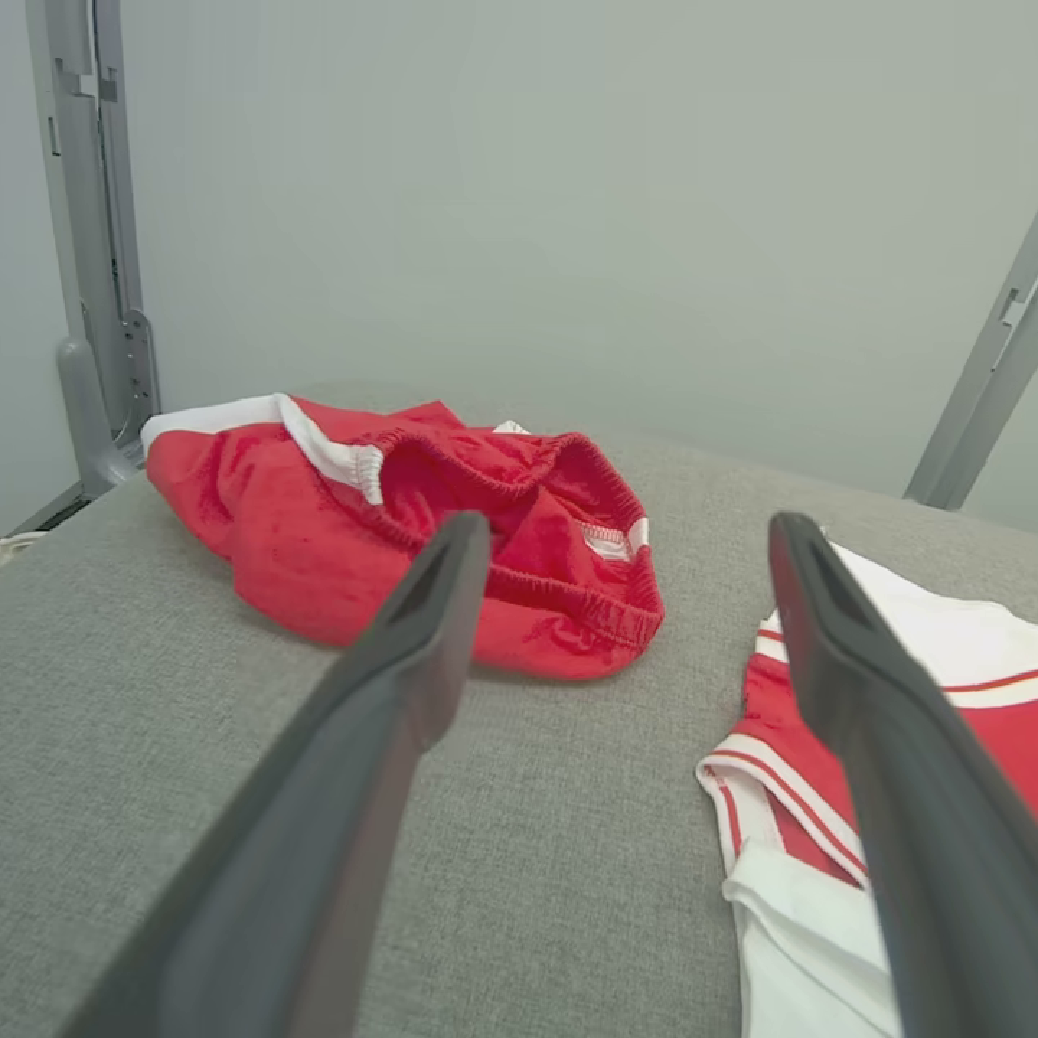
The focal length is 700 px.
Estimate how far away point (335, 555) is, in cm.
29.1
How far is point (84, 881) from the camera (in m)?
0.206
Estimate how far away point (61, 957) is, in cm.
19.0
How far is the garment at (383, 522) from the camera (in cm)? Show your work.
Real size ≈ 23.2 cm
Opposite edges: (157, 488), (650, 564)
Apparent size = √((650 - 157)² + (564 - 488)²) = 499 px
Depth = focal length · real size / apparent size = 700 · 23.2 / 499 = 32.5 cm
